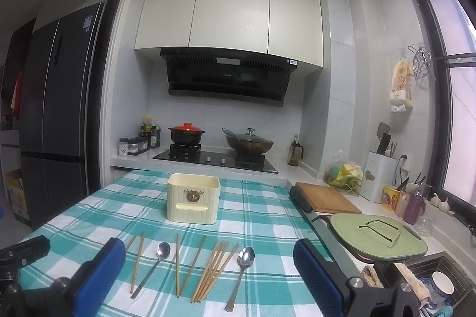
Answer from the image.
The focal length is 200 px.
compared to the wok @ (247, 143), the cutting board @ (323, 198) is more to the right in this shot.
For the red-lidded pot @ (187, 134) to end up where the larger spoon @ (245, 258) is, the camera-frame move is 8.6 inches to the right, 18.2 inches down and 31.1 inches back.
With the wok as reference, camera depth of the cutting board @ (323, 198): closer.
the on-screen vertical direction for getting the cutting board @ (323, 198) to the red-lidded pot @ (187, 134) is up
